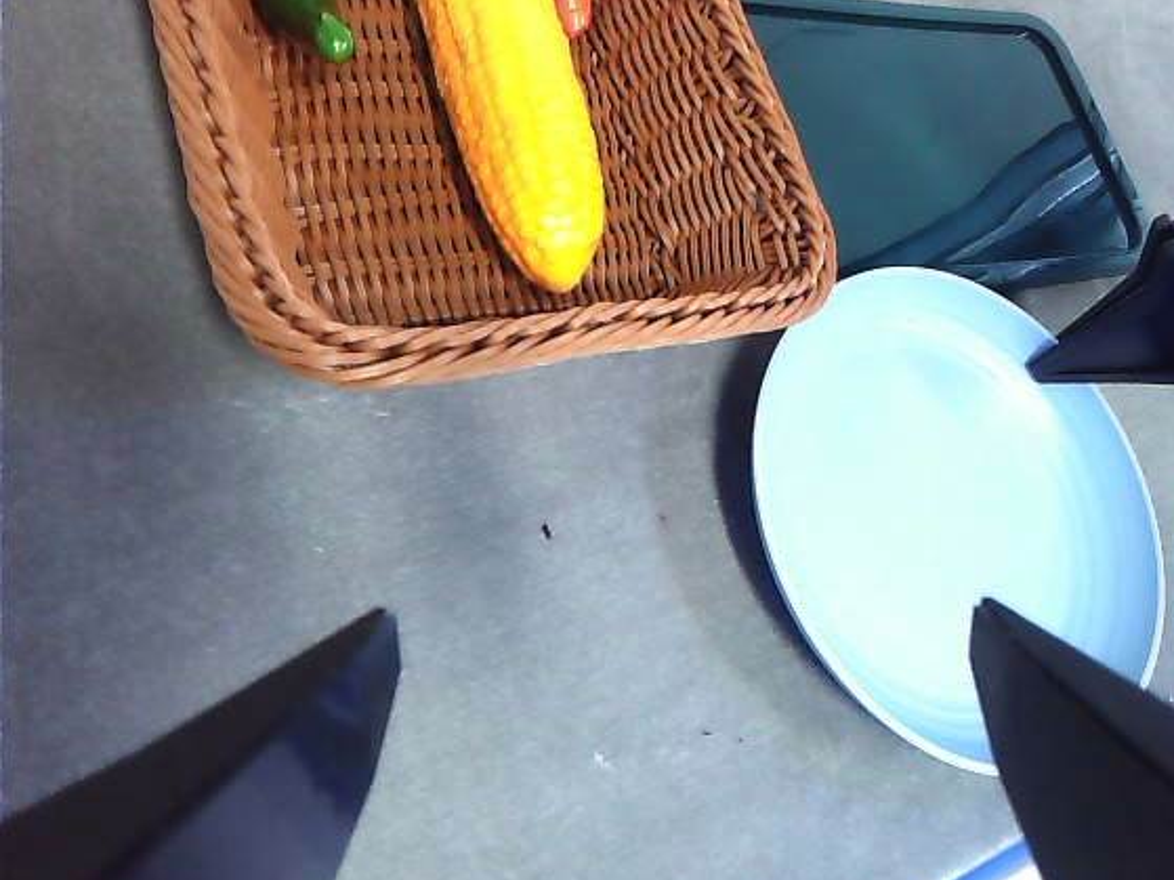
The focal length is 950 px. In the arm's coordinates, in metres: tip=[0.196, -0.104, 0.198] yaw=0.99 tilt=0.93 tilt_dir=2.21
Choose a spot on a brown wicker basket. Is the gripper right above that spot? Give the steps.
Brown wicker basket: at (715, 148)
Spot straight below the gripper: (419, 792)
Offset right in the image ~ 0.069 m
Offset up in the image ~ 0.219 m
Image right, in the arm's axes = (cos(yaw), sin(yaw)) = (cos(0.99), sin(0.99)) = (0.549, 0.836)
Image up, in the arm's axes = (-sin(yaw), cos(yaw)) = (-0.836, 0.549)
Move = offset right * image right + offset up * image up = 0.069 * (0.549, 0.836) + 0.219 * (-0.836, 0.549) = (-0.145, 0.178) m
Goal = tip + move = (0.196, -0.104) + (-0.145, 0.178) = (0.051, 0.074) m
Distance to move = sqrt((-0.145)**2 + 0.178**2) = 0.230 m
Lined up (within 0.02 m)? 0.230 >= 0.02, so no
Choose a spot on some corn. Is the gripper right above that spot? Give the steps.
Corn: at (509, 95)
Spot straight below the gripper: (419, 792)
Offset right in the image ~ -0.010 m (measured in the arm's xy plane; from this camera angle, the point appears right of the landing spot)
Offset up in the image ~ 0.199 m
Image right, in the arm's axes = (cos(yaw), sin(yaw)) = (cos(0.99), sin(0.99)) = (0.549, 0.836)
Image up, in the arm's axes = (-sin(yaw), cos(yaw)) = (-0.836, 0.549)
Move = offset right * image right + offset up * image up = -0.010 * (0.549, 0.836) + 0.199 * (-0.836, 0.549) = (-0.172, 0.101) m
Goal = tip + move = (0.196, -0.104) + (-0.172, 0.101) = (0.024, -0.003) m
Distance to move = sqrt((-0.172)**2 + 0.101**2) = 0.199 m
Lined up (within 0.02 m)? 0.199 >= 0.02, so no
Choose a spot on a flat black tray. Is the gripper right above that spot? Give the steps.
Flat black tray: at (925, 129)
Spot straight below the gripper: (419, 792)
Offset right in the image ~ 0.211 m
Offset up in the image ~ 0.320 m
Image right, in the arm's axes = (cos(yaw), sin(yaw)) = (cos(0.99), sin(0.99)) = (0.549, 0.836)
Image up, in the arm's axes = (-sin(yaw), cos(yaw)) = (-0.836, 0.549)
Move = offset right * image right + offset up * image up = 0.211 * (0.549, 0.836) + 0.320 * (-0.836, 0.549) = (-0.152, 0.352) m
Goal = tip + move = (0.196, -0.104) + (-0.152, 0.352) = (0.044, 0.248) m
Distance to move = sqrt((-0.152)**2 + 0.352**2) = 0.383 m
Lined up (within 0.02 m)? 0.383 >= 0.02, so no
